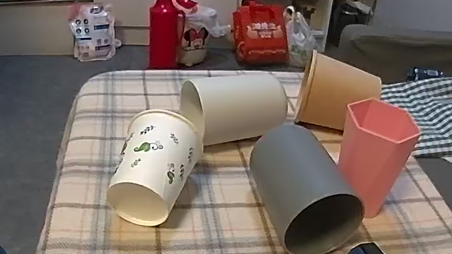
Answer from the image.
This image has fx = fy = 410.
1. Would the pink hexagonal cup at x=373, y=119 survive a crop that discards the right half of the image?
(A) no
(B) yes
(A) no
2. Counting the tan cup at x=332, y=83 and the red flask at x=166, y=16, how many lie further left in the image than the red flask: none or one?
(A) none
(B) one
(A) none
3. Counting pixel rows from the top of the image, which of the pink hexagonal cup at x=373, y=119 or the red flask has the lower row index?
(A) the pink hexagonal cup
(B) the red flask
(B) the red flask
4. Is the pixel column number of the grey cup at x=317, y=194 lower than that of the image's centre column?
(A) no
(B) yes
(A) no
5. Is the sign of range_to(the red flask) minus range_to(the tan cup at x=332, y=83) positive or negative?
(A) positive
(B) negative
(A) positive
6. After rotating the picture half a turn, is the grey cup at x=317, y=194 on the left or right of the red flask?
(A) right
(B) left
(B) left
